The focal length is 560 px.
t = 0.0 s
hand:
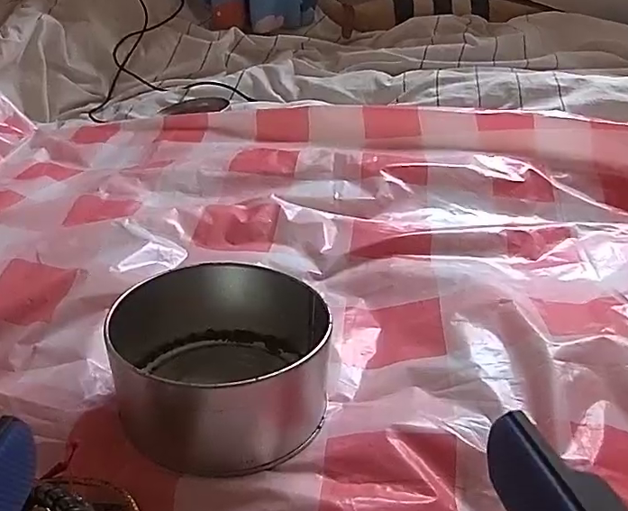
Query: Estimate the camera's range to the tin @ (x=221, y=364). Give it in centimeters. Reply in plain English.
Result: Looking through the camera, the tin @ (x=221, y=364) is about 27.6 centimetres away.
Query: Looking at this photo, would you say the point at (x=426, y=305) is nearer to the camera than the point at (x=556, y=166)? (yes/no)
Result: Yes.
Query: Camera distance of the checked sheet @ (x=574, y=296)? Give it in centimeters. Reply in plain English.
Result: The checked sheet @ (x=574, y=296) lies at roughly 30.7 centimetres from the camera.
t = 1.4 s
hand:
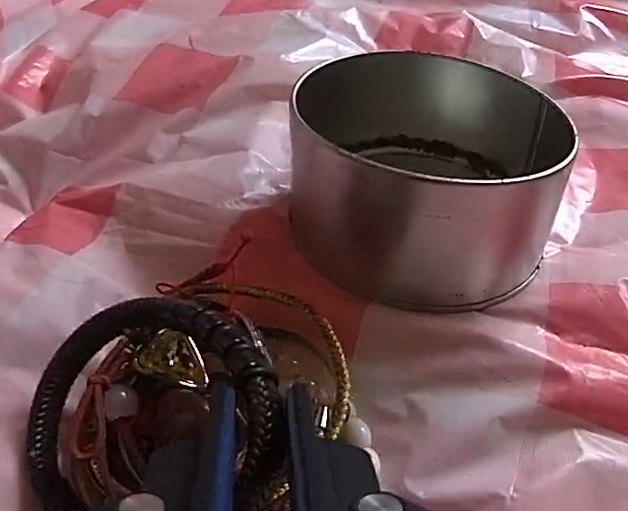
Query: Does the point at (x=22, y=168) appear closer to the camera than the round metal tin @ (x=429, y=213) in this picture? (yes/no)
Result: No.
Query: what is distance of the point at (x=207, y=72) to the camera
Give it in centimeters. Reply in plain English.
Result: The point at (x=207, y=72) lies at roughly 27.5 centimetres from the camera.
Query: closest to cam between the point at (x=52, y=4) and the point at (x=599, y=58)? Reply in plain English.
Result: Comparing how far the point at (x=52, y=4) and the point at (x=599, y=58) are from the camera, the nearer is the point at (x=599, y=58).
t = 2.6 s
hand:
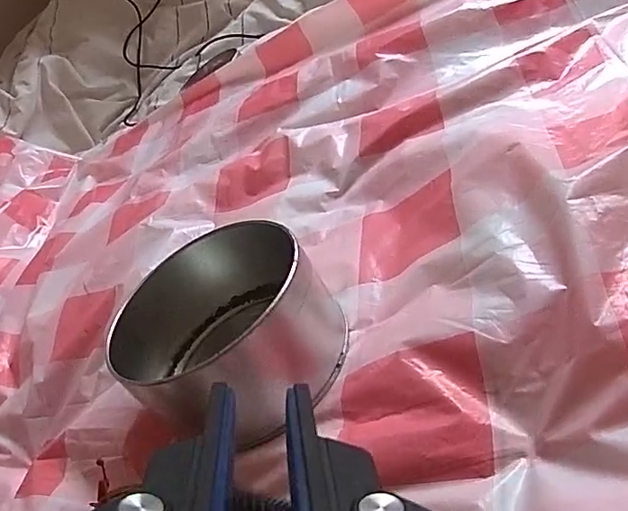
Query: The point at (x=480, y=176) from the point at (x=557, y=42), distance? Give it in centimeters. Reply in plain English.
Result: A straight line from the point at (x=480, y=176) to the point at (x=557, y=42) would be 14.9 centimetres long.
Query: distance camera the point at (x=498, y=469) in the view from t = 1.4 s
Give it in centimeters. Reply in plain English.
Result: The camera depth at the point at (x=498, y=469) in the view from t = 1.4 s is 13.6 centimetres.
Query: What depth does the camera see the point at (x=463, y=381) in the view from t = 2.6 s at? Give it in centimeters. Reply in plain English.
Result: Seen from the camera, the point at (x=463, y=381) in the view from t = 2.6 s lies at a depth of 18.9 centimetres.
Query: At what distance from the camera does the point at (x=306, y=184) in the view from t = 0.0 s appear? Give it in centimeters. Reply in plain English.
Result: The z-distance from the camera to the point at (x=306, y=184) in the view from t = 0.0 s is 45.3 centimetres.
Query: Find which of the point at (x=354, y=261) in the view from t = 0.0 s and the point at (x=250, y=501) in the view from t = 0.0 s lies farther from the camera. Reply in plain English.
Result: Measured from the camera, the farther of the point at (x=354, y=261) in the view from t = 0.0 s and the point at (x=250, y=501) in the view from t = 0.0 s is the point at (x=354, y=261) in the view from t = 0.0 s.
